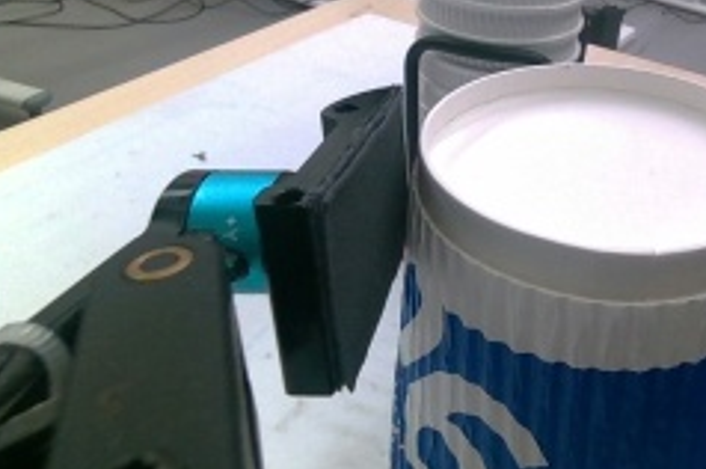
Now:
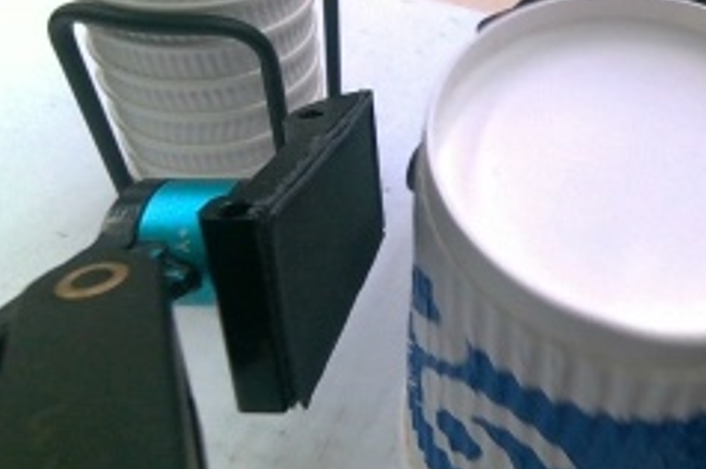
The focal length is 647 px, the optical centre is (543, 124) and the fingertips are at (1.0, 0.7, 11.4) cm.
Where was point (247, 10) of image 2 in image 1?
[549, 49]
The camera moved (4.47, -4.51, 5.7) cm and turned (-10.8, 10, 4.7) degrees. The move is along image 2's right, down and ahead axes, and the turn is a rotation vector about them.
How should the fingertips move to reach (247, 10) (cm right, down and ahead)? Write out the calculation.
Match in image 1: (549, 49)
Lens distortion: small
With the camera's turn undone = (549, 49) rotated by (10.8, -10, -4.7) degrees = (421, -77)
Disparity in x = 421 - 247 = 174 px
Pixels from centre = 421 - 543 = -122 px
Depth = (focal length · move right - pixels from centre · move ahead) / disparity = (647 · 4.47 - (-122) · 5.7) / 174 = (2892.09 - (-695.4)) / 174 = 3587.49 / 174 = 20.6 cm
Right of the camera = (x - centre x) · depth / focal length = (247 - 543) · 20.6 / 647 = -9.4 cm
Down from the camera = (y - centre y) · depth / focal length = (10 - 124) · 20.6 / 647 = -3.6 cm
Offset = (right, down, depth) - fingertips = (-9.4, -3.6, 20.6) - (1.0, 0.7, 11.4) = (-10.4, -4.3, 9.2) cm
If I closed now, would that point be between the fingertips? no
